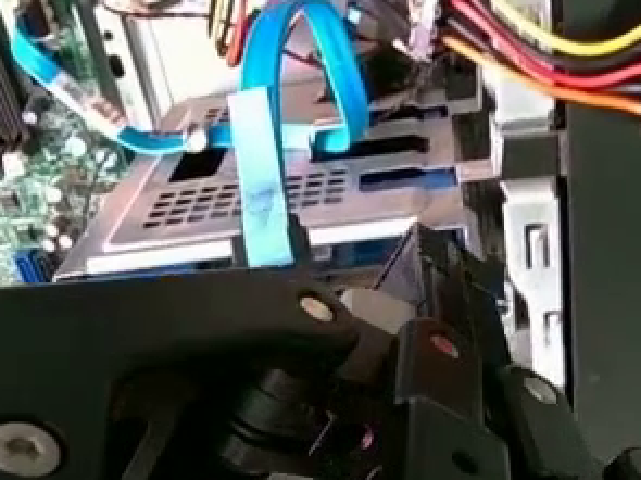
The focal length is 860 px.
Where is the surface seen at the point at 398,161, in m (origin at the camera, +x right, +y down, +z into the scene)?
(0.024, -0.023, 0.259)

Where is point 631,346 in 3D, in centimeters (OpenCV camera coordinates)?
(7.4, 2.5, 20.0)

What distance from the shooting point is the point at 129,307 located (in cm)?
9.7

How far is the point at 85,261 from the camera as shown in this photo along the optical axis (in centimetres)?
23.6

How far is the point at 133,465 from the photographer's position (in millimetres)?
98

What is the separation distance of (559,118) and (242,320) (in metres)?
0.105

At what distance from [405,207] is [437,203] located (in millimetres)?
11

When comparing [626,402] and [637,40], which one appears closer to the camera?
[637,40]

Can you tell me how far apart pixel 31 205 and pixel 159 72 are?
8.0cm

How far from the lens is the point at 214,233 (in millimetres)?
232

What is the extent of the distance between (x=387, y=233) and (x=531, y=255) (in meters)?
0.039

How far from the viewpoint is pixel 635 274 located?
0.191m

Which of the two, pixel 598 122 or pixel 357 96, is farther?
pixel 357 96

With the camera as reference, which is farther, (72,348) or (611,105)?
(611,105)

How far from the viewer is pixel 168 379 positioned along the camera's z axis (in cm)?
9.6

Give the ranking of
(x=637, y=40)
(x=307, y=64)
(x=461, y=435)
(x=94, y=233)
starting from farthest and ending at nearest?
(x=307, y=64) > (x=94, y=233) > (x=637, y=40) > (x=461, y=435)

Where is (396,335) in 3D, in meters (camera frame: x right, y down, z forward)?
(0.011, 0.014, 0.123)

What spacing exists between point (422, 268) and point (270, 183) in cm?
3.2

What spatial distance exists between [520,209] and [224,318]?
0.106m

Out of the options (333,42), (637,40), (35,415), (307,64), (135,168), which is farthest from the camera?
(307,64)

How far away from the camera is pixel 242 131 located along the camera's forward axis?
0.165 m

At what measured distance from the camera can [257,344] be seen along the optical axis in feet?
0.339

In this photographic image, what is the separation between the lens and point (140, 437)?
0.098 metres
